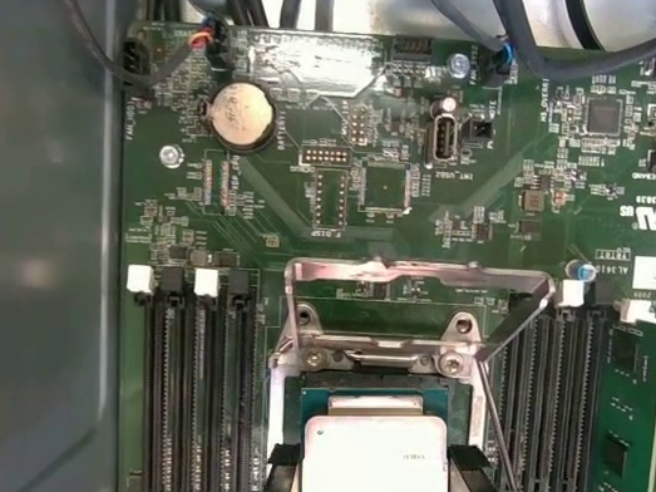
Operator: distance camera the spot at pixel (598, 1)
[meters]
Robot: about 0.182m
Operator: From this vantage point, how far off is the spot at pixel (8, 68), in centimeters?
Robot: about 11.4cm
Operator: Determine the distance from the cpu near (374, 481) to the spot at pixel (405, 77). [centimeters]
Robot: about 12.9cm
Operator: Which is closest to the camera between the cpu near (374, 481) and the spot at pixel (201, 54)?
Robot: the cpu near (374, 481)
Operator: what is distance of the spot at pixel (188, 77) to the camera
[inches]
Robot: about 6.7in
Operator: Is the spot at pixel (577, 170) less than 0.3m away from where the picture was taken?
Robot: yes
